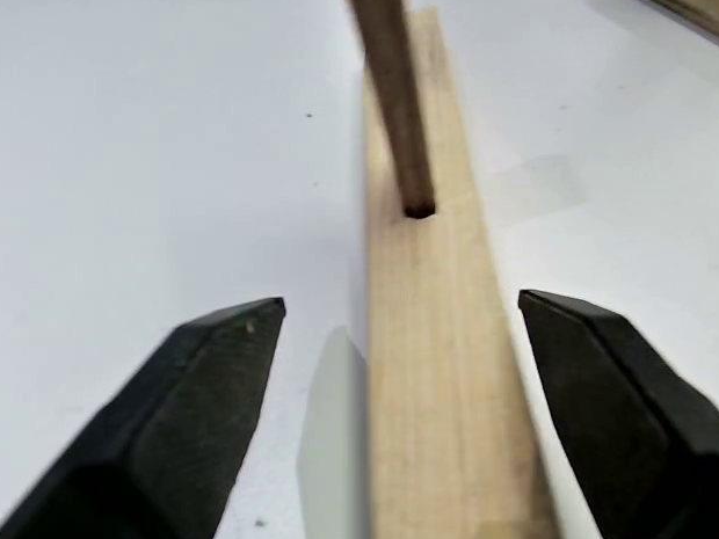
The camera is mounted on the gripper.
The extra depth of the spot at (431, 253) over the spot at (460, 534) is 3.9 cm.
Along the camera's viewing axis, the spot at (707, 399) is 5.1 cm out.
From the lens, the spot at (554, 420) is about 7.6 cm away.
